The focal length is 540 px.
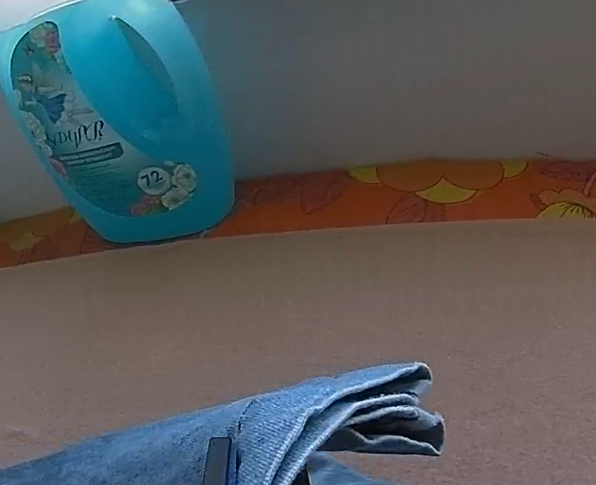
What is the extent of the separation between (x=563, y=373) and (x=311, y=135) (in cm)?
27.8

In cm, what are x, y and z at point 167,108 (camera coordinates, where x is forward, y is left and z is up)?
(38.2, 9.5, 10.1)

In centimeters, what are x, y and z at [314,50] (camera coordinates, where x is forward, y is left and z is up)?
(39.7, -1.5, 14.9)

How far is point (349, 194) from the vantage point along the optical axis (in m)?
0.448

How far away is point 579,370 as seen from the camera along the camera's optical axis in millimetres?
288

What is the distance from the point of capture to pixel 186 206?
42.9cm

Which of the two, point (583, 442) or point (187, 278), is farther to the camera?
point (187, 278)

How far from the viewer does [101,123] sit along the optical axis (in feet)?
1.207

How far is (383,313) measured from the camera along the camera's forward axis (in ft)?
1.144

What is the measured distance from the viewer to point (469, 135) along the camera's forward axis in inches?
17.12

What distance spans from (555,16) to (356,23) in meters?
0.153

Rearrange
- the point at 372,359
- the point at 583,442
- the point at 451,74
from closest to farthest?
the point at 583,442 < the point at 372,359 < the point at 451,74

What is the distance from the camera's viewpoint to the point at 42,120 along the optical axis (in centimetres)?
36.9

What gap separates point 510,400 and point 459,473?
0.055m

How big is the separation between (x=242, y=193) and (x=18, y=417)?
0.881 ft

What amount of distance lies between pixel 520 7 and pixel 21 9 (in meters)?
0.350

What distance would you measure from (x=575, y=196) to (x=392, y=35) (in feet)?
0.639

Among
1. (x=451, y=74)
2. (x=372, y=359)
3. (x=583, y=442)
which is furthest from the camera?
(x=451, y=74)

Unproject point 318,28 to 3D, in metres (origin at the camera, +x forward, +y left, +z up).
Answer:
(0.384, -0.018, 0.163)

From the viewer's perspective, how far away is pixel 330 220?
42.9cm

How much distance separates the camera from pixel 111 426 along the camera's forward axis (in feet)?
1.045

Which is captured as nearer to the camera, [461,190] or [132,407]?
[132,407]
